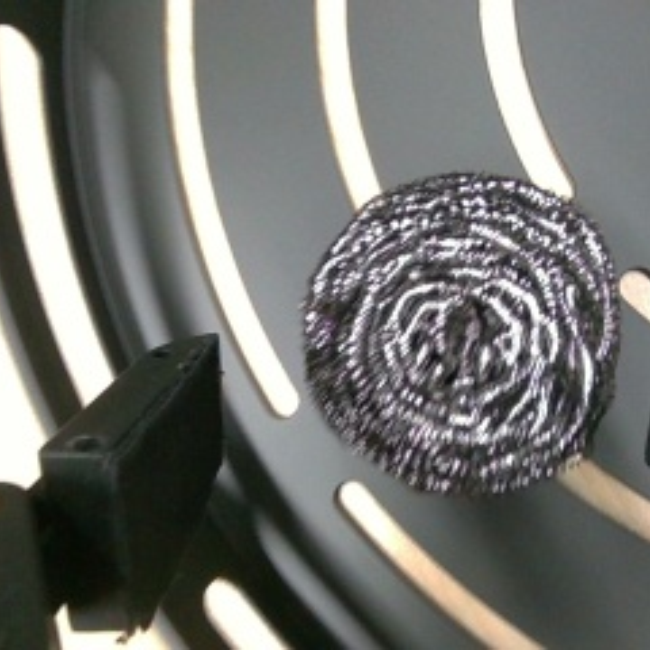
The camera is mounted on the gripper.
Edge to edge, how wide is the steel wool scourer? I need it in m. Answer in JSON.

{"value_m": 0.05}

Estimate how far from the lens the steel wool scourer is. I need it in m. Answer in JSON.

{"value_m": 0.10}

